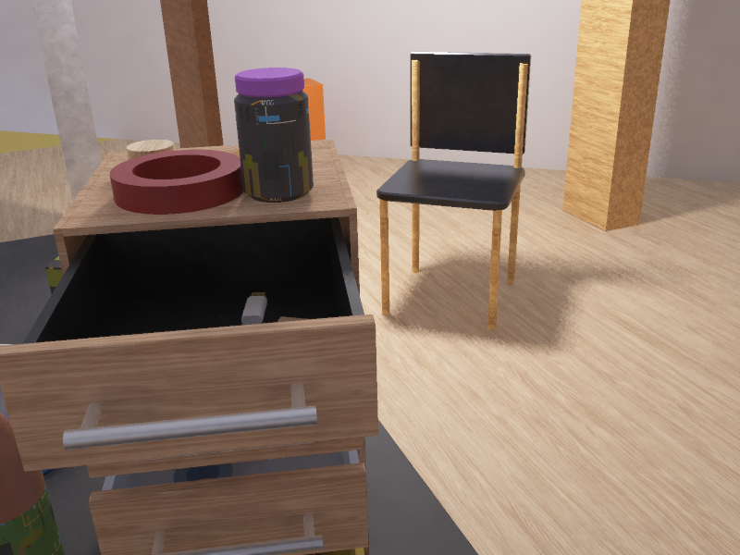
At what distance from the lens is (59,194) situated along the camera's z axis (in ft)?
12.992

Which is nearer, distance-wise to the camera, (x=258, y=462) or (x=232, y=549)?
(x=232, y=549)

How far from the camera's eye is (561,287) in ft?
9.085

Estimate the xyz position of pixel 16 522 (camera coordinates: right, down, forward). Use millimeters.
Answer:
(-298, 206, 616)

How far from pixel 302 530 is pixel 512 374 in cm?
168.8

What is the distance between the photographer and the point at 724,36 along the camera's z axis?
3.590 metres

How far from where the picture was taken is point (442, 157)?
4329 mm

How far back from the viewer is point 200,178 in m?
0.610

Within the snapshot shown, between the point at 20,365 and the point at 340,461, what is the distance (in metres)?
0.387

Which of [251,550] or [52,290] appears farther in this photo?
[52,290]

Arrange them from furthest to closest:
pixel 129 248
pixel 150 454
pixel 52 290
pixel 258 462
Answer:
1. pixel 52 290
2. pixel 258 462
3. pixel 129 248
4. pixel 150 454

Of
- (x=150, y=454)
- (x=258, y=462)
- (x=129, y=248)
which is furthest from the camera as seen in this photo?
(x=258, y=462)

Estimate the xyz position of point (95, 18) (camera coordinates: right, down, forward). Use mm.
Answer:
(-1774, -1678, 4728)

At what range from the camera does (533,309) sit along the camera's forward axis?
8.570ft

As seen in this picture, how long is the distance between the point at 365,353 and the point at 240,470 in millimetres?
343

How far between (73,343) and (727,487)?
174.8cm

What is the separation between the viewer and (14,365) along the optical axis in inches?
16.63

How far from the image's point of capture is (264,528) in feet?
2.014

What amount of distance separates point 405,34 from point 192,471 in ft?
12.305

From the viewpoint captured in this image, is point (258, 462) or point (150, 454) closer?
point (150, 454)

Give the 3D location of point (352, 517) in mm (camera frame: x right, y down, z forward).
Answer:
(-15, 204, 621)

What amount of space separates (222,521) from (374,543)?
0.751ft

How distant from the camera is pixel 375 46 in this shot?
4193 millimetres
